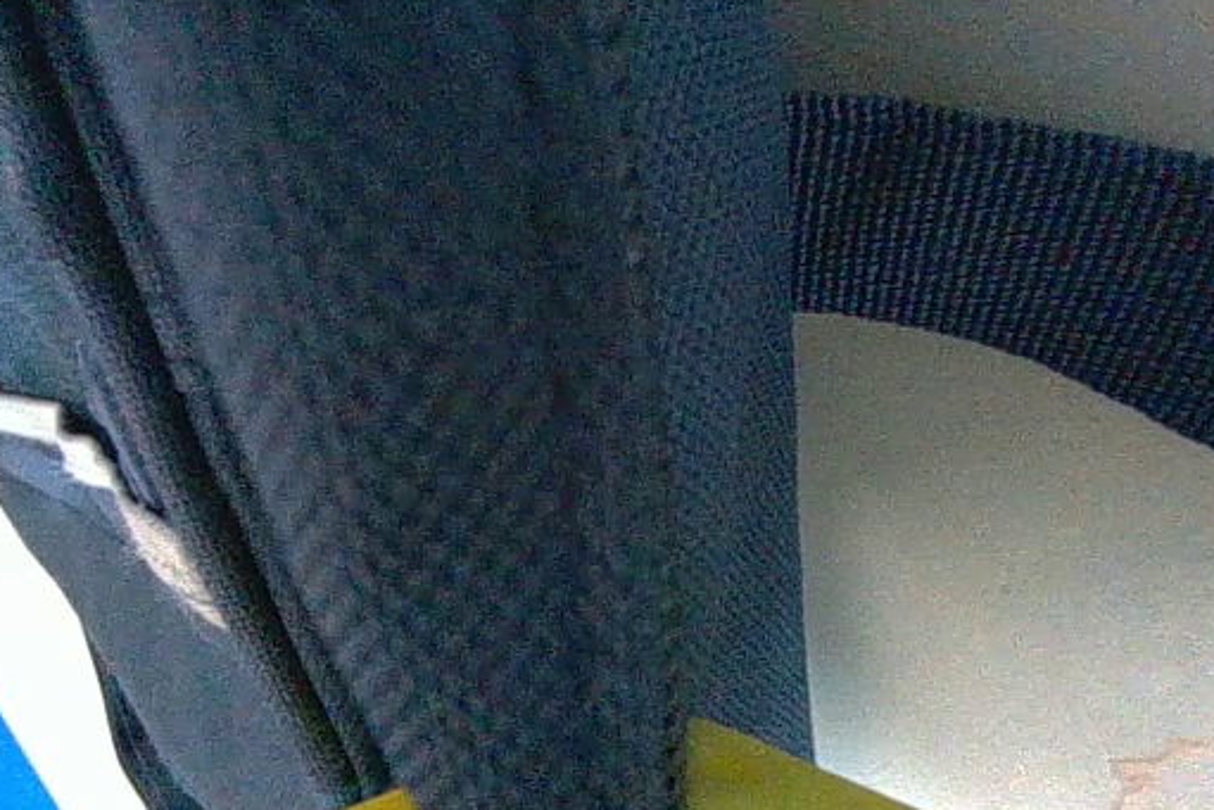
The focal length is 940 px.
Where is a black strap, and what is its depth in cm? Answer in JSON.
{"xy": [1208, 290], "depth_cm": 7.4}
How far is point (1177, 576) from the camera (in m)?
0.087
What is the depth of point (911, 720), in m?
0.126
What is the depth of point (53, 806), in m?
0.659
